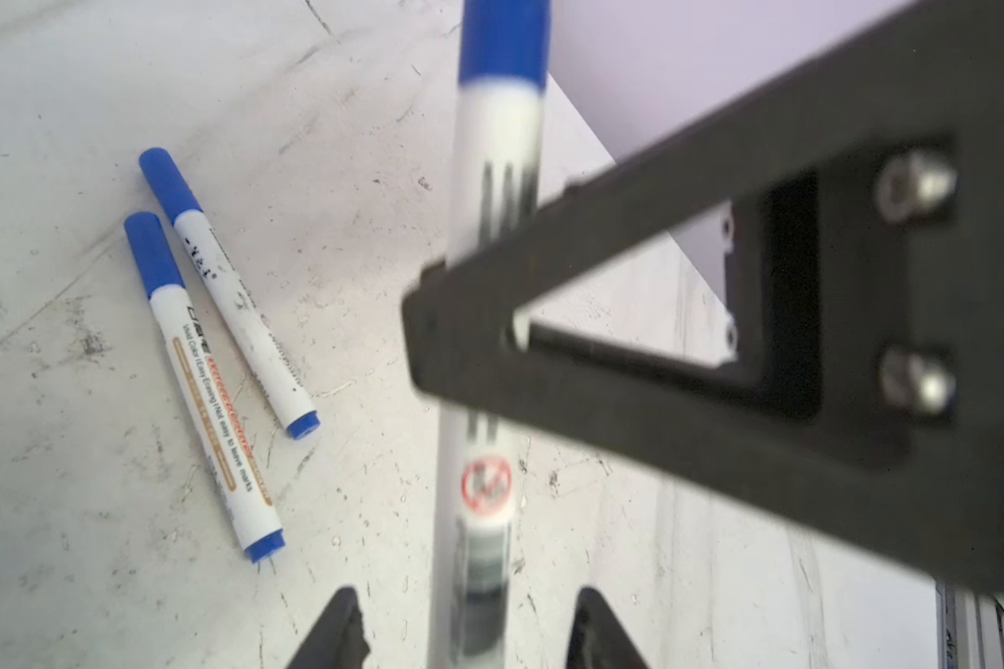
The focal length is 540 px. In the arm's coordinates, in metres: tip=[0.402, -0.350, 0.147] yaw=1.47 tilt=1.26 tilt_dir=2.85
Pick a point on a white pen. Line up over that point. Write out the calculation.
White pen: at (241, 485)
Going straight down, the gripper lands at: (469, 624)
Gap right in the image ≈ -0.030 m
Gap up in the image ≈ 0.060 m
Image right, in the arm's axes = (cos(yaw), sin(yaw)) = (cos(1.47), sin(1.47)) = (0.101, 0.995)
Image up, in the arm's axes = (-sin(yaw), cos(yaw)) = (-0.995, 0.101)
Move = gap right * image right + gap up * image up = -0.030 * (0.101, 0.995) + 0.060 * (-0.995, 0.101) = (-0.063, -0.024) m
New position = tip + move = (0.402, -0.350) + (-0.063, -0.024) = (0.339, -0.374) m
Distance to move = sqrt((-0.063)^2 + (-0.024)^2) = 0.067 m
Lined up before moving (within 0.02 m)? 0.067 >= 0.02, so no
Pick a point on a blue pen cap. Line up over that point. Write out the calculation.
Blue pen cap: at (273, 542)
Going straight down, the gripper lands at: (469, 624)
Gap right in the image ≈ -0.015 m
Gap up in the image ≈ 0.046 m
Image right, in the arm's axes = (cos(yaw), sin(yaw)) = (cos(1.47), sin(1.47)) = (0.101, 0.995)
Image up, in the arm's axes = (-sin(yaw), cos(yaw)) = (-0.995, 0.101)
Move = gap right * image right + gap up * image up = -0.015 * (0.101, 0.995) + 0.046 * (-0.995, 0.101) = (-0.047, -0.010) m
New position = tip + move = (0.402, -0.350) + (-0.047, -0.010) = (0.355, -0.360) m
Distance to move = sqrt((-0.047)^2 + (-0.010)^2) = 0.048 m
Lined up before moving (within 0.02 m)? 0.048 >= 0.02, so no
